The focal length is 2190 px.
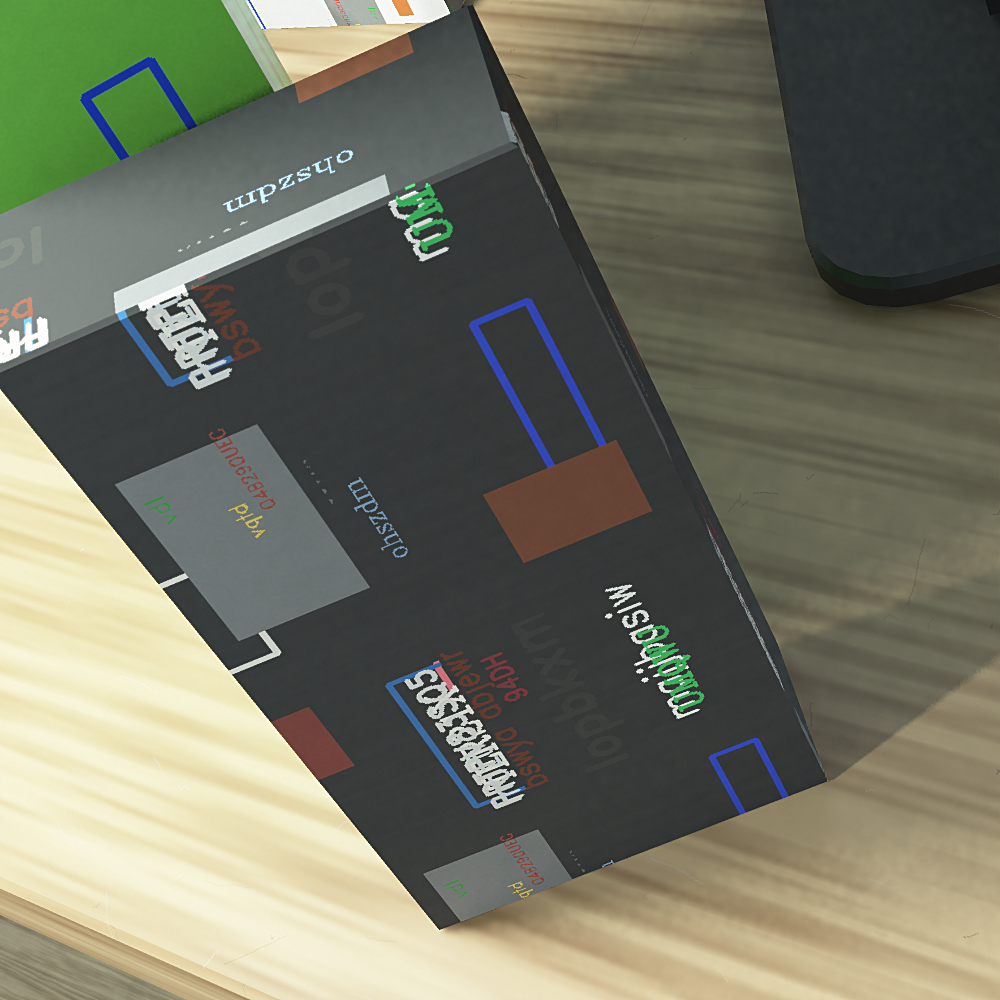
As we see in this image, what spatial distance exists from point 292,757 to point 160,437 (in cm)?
16.8

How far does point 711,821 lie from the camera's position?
1.431ft

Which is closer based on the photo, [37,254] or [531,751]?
[37,254]

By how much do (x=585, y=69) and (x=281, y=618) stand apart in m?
0.278

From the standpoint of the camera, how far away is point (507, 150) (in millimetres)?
309

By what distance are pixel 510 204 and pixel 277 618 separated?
0.091 m

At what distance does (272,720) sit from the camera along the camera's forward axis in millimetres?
388

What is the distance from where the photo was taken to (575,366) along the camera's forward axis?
34.1 cm

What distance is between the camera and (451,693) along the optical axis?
15.45 inches

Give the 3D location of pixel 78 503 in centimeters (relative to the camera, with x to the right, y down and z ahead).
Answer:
(-11.0, 0.1, 56.9)

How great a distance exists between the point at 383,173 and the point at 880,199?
229mm

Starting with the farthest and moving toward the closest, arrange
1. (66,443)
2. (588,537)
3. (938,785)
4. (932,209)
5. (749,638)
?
1. (932,209)
2. (938,785)
3. (749,638)
4. (588,537)
5. (66,443)

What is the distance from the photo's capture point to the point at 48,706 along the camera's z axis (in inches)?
20.75

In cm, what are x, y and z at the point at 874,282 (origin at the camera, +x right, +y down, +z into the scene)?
(8.6, -5.0, 50.2)

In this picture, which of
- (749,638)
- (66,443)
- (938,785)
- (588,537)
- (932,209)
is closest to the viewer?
(66,443)

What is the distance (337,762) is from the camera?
40.0 cm

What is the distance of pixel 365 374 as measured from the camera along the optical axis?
33.4 cm

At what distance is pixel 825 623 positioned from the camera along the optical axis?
459 mm

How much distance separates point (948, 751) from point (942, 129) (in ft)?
0.550

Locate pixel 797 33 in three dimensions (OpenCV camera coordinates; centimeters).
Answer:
(7.7, -12.0, 56.4)

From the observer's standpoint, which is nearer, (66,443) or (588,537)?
(66,443)

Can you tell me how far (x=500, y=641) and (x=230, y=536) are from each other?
0.187 ft
